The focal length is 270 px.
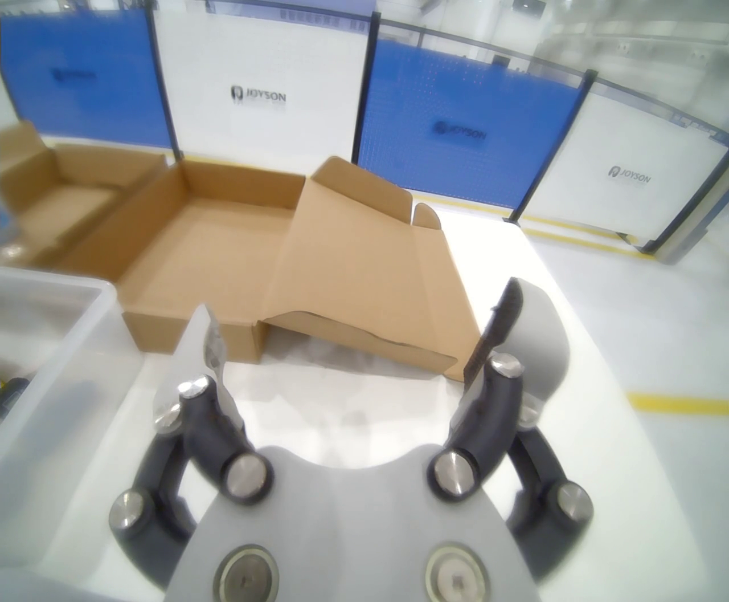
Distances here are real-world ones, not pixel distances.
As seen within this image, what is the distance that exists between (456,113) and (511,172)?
71.4 centimetres

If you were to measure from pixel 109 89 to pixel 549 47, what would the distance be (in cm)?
323.9

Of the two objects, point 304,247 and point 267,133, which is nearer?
point 304,247

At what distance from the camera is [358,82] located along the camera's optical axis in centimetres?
186.1

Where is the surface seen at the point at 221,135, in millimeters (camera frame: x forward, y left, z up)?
(2166, 1088, 1263)

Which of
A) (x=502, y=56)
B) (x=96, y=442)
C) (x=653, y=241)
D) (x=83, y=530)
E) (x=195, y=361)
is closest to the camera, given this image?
(x=195, y=361)

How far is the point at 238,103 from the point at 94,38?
1.11 m

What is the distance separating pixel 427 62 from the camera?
174.2 centimetres

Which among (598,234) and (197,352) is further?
(598,234)

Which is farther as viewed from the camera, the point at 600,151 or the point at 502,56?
the point at 600,151

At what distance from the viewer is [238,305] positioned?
0.34 m

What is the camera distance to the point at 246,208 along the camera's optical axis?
485mm

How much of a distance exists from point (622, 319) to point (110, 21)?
13.690 feet

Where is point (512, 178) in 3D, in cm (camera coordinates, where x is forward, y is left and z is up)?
(227.4, -133.1, 96.8)

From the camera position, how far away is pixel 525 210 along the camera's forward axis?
248.8cm

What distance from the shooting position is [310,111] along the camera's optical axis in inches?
78.96

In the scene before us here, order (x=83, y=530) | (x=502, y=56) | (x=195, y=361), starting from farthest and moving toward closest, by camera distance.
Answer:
(x=502, y=56), (x=83, y=530), (x=195, y=361)

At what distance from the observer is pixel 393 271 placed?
0.38 metres

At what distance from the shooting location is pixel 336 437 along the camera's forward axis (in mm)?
250

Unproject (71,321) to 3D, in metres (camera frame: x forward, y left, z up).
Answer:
(0.236, 0.259, -0.027)

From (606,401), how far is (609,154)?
9.233 ft

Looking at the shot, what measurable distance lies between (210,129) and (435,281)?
250.6 cm

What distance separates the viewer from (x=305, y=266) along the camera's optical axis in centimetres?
31.3
